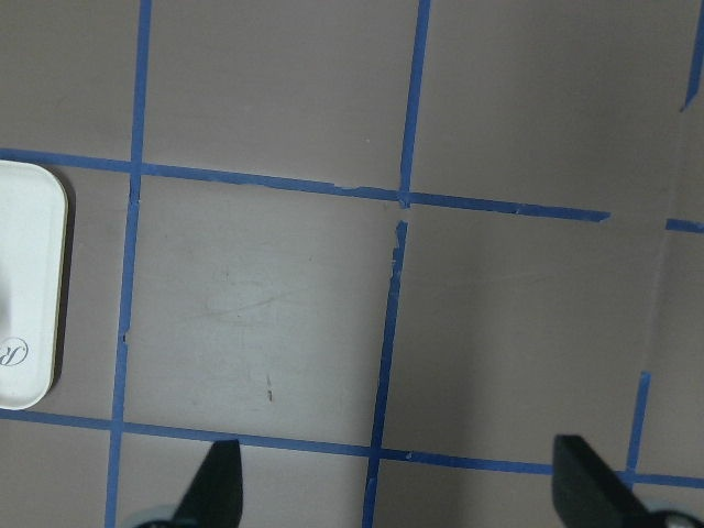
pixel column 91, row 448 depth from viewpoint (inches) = 18.8
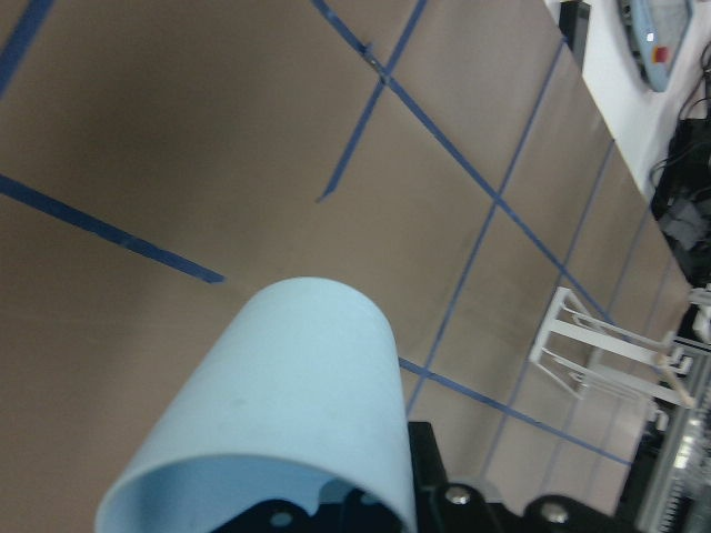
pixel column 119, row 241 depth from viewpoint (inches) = 14.1
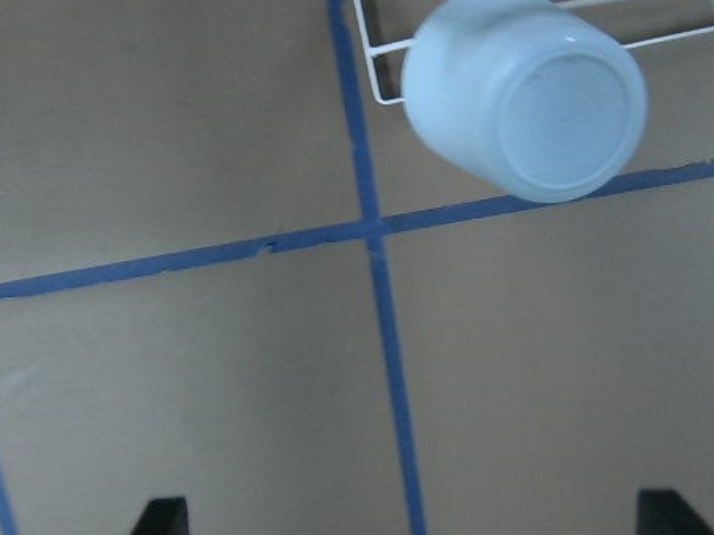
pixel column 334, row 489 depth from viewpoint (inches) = 17.4
